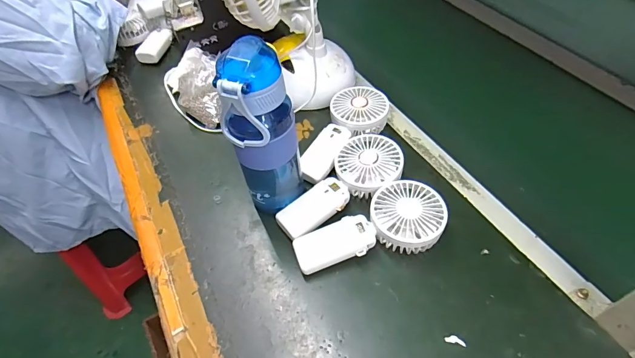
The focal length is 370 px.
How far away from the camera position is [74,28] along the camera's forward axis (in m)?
0.619

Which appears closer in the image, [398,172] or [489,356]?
[489,356]

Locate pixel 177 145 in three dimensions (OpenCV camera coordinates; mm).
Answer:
(-224, -54, 595)

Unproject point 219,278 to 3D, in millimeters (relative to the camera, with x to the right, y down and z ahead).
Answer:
(-118, 119, 449)

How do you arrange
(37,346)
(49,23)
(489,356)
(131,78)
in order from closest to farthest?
(489,356) < (49,23) < (131,78) < (37,346)

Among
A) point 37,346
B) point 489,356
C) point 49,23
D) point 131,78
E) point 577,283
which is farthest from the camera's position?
point 37,346

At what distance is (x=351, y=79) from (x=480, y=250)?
0.348 meters

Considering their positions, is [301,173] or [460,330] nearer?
[460,330]

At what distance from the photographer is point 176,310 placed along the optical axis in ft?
1.392

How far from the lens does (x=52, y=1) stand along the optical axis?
0.604 meters

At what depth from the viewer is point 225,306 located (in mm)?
426

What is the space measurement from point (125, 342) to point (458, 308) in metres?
1.033

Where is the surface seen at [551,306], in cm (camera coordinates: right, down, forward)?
(25.0, 13.6, 39.9)

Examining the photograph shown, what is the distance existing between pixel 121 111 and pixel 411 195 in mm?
522

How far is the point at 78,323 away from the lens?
1136 millimetres

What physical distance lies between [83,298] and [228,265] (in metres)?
1.000

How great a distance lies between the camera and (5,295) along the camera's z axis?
1218mm

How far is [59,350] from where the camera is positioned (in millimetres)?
1094

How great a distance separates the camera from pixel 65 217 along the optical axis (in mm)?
795

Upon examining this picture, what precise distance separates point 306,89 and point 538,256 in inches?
15.51

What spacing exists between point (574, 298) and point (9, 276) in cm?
158.8

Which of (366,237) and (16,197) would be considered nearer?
(366,237)

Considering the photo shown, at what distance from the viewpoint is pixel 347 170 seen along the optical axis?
0.489 meters
